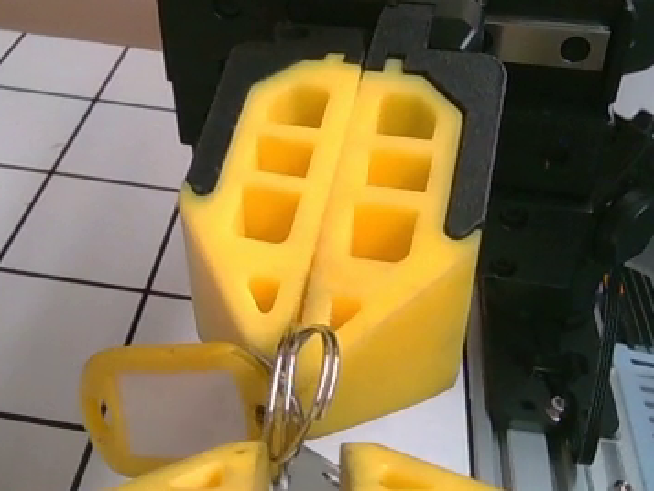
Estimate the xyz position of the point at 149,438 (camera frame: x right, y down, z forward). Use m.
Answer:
(-0.029, 0.031, 0.117)

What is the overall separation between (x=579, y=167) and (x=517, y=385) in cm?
27.9

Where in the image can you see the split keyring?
(305, 389)

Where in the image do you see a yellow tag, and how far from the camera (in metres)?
[167, 407], 0.112 metres

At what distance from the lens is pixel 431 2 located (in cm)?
14.5

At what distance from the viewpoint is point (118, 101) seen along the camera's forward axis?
596 millimetres

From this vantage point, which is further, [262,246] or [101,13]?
[101,13]

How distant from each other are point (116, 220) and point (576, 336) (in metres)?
0.307

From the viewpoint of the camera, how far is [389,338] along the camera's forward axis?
0.362ft

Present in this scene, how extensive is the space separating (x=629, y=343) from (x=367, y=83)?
15.56 inches

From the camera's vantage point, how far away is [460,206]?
0.117m

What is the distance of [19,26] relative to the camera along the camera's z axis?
0.715m

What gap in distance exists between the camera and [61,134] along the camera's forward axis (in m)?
0.555

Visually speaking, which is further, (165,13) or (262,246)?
(165,13)

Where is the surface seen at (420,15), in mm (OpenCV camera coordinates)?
(18, -45, 141)

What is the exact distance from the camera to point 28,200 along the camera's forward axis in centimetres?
49.8

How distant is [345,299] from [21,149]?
19.43 inches

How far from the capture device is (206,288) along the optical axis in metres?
0.118
